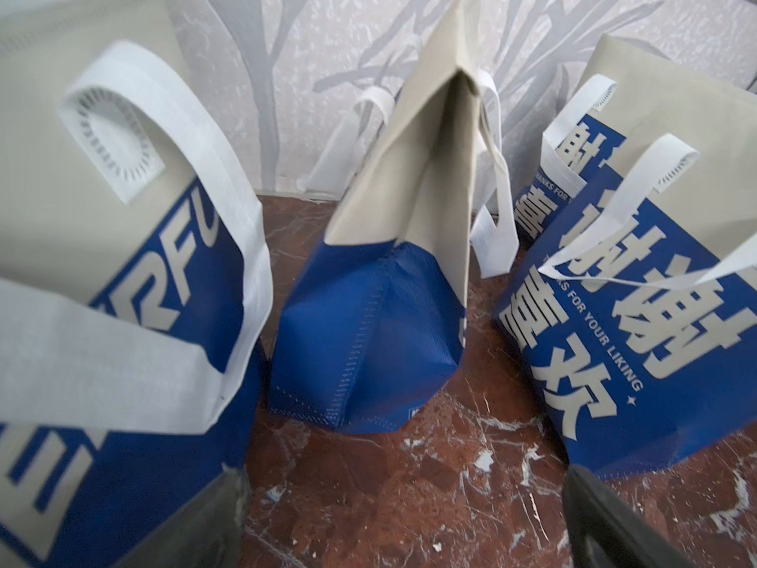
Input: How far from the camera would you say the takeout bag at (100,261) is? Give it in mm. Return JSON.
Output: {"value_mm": 96}
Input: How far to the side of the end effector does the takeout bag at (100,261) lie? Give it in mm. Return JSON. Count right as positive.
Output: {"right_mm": -87}
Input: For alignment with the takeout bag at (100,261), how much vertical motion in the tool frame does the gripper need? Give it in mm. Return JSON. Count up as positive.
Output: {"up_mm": 53}
